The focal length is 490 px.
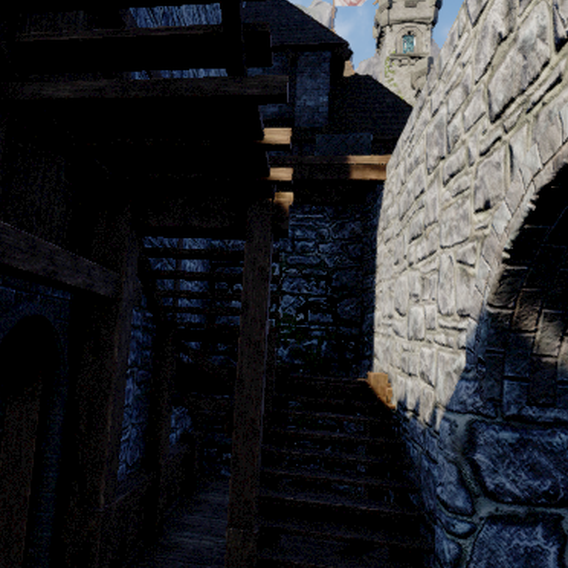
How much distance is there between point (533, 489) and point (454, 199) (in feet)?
8.25

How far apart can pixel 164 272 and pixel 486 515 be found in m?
3.89

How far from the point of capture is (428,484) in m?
5.23

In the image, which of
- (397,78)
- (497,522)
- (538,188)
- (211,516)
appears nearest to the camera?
(538,188)

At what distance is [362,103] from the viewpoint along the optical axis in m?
16.0

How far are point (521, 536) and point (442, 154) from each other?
139 inches

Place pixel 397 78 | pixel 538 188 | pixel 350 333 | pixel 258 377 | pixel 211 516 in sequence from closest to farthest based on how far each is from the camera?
pixel 538 188
pixel 258 377
pixel 211 516
pixel 350 333
pixel 397 78

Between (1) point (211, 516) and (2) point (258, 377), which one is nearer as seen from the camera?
(2) point (258, 377)

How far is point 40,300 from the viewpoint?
3983 millimetres

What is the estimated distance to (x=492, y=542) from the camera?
141 inches

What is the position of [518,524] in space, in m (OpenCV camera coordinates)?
(1.55, 1.63, 3.59)

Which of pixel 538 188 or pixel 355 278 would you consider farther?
pixel 355 278

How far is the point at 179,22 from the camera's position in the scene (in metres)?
7.98

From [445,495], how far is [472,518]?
0.23m

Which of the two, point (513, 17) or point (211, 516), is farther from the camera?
point (211, 516)

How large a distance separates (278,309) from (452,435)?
683 cm

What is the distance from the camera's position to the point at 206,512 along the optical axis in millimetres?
7613

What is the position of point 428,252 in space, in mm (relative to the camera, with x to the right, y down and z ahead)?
(1540, -348, 5714)

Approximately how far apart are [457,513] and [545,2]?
3.35m

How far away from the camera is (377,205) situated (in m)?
9.80

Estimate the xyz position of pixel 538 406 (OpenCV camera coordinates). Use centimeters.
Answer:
(172, 85, 369)

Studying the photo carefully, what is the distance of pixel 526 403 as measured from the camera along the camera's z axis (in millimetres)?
3698

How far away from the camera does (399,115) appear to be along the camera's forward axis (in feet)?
50.7
